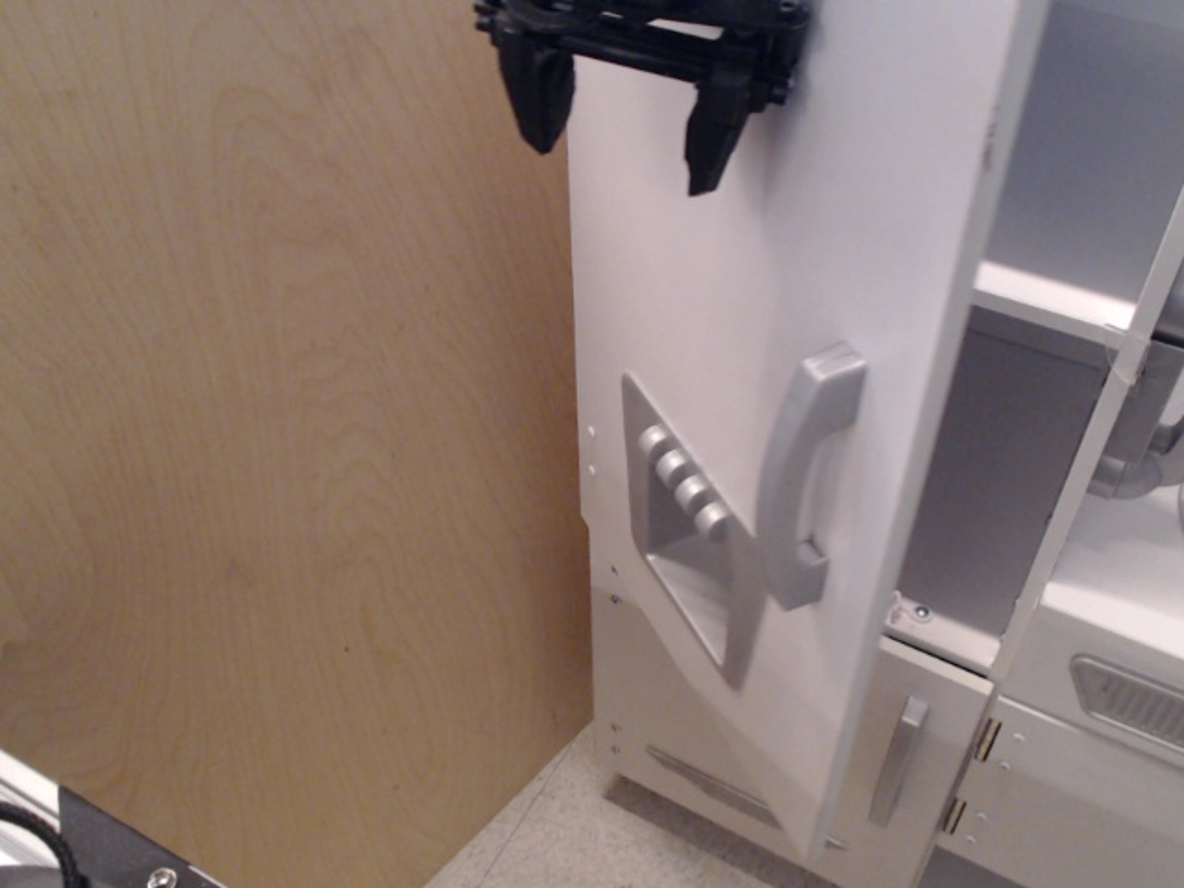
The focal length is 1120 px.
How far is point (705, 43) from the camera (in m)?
0.339
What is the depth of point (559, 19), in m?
0.346
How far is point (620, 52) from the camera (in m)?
0.344
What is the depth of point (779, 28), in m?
0.315
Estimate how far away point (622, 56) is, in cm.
34.5
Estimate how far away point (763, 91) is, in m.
0.336
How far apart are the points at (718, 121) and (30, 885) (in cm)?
27.2
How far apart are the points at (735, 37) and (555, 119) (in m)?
0.076
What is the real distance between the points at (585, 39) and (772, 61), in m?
0.059
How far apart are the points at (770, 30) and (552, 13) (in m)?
0.072
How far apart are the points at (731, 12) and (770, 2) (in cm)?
1.2
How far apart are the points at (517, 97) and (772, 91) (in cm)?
8.3
